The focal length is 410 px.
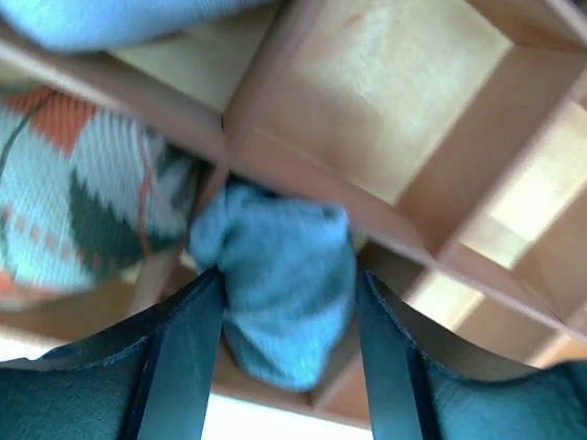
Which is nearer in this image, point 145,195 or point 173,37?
point 145,195

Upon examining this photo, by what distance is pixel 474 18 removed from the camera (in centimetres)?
14.8

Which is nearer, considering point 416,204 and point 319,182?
point 319,182

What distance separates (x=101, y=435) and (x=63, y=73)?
0.264ft

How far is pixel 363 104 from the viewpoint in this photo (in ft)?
0.517

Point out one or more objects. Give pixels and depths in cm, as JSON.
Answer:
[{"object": "blue cloth", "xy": [132, 0], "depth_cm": 9.6}, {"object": "patterned roll", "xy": [62, 200], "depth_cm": 9.9}]

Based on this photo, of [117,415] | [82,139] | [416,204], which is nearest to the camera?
[117,415]

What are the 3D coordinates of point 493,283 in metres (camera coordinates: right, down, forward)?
(0.083, 0.026, 0.166)

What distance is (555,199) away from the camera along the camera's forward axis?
0.195 metres

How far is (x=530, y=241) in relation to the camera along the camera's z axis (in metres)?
0.205

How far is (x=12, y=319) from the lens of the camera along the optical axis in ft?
0.436

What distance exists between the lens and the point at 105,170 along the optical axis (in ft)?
0.329

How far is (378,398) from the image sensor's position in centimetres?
10.7

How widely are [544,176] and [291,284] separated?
5.50 inches

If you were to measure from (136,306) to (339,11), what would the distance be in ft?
0.402

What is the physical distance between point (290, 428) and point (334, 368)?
0.110m

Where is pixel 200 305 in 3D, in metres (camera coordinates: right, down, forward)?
(-0.026, 0.024, 0.114)

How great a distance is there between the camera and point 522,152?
13.5 centimetres
